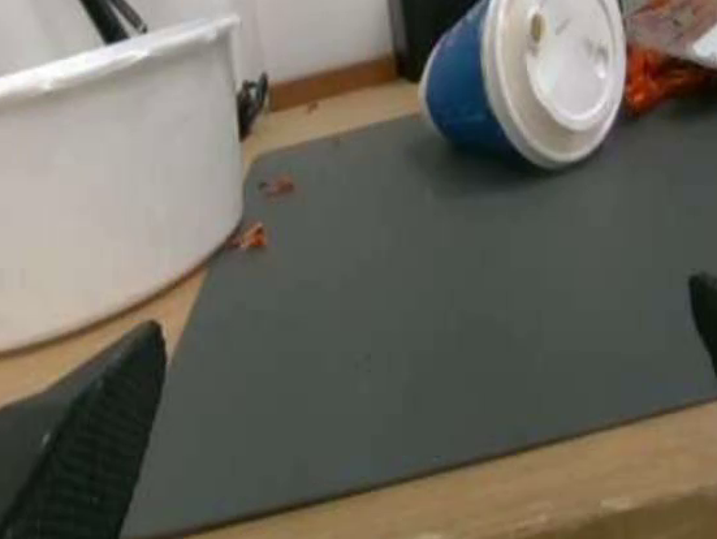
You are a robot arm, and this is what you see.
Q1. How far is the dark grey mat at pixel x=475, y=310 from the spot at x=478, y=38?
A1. 15cm

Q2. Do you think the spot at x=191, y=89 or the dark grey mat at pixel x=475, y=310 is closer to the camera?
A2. the dark grey mat at pixel x=475, y=310

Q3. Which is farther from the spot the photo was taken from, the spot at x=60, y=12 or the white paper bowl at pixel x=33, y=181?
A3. the spot at x=60, y=12

